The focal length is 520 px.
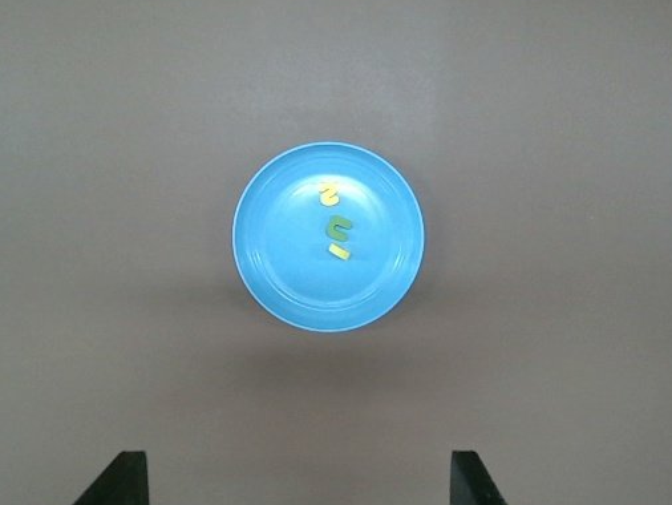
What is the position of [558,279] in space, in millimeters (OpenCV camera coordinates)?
(245, 30, 566)

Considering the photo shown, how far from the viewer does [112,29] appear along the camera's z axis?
525mm

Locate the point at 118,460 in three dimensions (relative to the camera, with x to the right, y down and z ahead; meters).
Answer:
(-0.059, 0.057, 0.138)

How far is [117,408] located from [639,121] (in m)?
0.653

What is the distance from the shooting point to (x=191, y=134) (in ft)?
1.770

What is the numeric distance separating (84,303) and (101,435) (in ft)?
0.514

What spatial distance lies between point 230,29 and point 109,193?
212 millimetres

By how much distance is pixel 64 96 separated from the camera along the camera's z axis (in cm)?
53.3

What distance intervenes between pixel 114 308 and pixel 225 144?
219 mm

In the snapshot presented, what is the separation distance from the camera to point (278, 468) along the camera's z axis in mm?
593

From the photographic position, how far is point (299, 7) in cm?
52.4

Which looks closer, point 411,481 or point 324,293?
point 324,293

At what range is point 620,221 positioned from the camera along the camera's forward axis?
0.558 m

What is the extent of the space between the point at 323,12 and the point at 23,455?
0.598 metres

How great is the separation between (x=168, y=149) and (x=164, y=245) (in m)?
0.102

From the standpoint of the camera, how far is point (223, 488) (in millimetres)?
596

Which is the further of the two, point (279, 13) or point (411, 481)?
point (411, 481)

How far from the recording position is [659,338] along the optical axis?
1.895 ft

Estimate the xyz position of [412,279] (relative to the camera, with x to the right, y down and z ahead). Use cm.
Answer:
(8.0, 2.9, 53.9)

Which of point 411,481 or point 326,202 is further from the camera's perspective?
point 411,481

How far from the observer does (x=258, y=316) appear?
1.862 feet
